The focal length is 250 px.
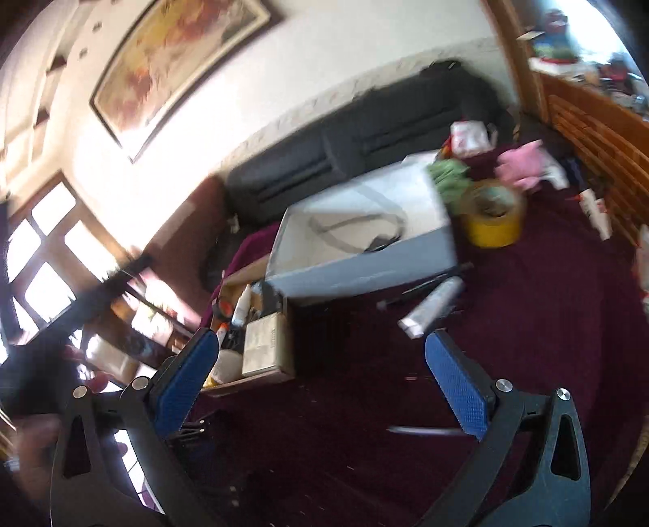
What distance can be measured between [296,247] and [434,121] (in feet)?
3.69

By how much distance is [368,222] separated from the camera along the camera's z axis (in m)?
0.50

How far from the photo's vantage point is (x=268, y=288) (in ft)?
1.56

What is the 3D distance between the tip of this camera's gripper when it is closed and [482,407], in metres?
0.09

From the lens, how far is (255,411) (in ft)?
1.12

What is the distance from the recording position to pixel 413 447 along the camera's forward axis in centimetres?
20.3

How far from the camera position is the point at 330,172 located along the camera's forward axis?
1384 mm

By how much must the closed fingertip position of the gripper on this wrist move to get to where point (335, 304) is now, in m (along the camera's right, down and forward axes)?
(0.023, 0.030, 0.286)

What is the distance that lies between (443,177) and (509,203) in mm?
172

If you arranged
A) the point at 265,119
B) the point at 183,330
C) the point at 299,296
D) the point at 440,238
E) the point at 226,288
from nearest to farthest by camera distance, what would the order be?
1. the point at 440,238
2. the point at 299,296
3. the point at 226,288
4. the point at 183,330
5. the point at 265,119

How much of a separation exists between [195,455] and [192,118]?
2.00 meters

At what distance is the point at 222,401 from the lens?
15.24 inches

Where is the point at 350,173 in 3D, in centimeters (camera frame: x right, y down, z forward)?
(16.4, -51.4, 133.4)

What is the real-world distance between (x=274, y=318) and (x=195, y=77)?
1825 mm

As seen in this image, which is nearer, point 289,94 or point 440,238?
point 440,238

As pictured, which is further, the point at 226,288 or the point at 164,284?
the point at 164,284

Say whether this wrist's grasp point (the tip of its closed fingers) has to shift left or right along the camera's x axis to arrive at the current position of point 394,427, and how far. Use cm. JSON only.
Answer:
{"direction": "right", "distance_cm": 8.2}

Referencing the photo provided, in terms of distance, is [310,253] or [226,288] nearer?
[310,253]

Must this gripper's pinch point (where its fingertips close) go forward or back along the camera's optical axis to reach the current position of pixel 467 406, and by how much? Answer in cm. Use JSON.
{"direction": "back", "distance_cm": 6.0}

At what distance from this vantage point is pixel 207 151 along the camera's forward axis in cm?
167.2

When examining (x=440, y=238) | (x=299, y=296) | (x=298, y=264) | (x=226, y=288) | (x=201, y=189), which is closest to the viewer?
(x=440, y=238)

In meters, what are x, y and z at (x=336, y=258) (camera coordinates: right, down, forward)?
(0.029, -0.013, 0.490)

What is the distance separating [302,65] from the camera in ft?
3.85

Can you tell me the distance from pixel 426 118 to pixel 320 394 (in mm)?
1346

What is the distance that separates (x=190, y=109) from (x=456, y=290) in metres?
2.01

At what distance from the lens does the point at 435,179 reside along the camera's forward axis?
456 millimetres

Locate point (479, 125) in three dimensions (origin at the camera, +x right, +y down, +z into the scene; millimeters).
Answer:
(721, -639, 840)
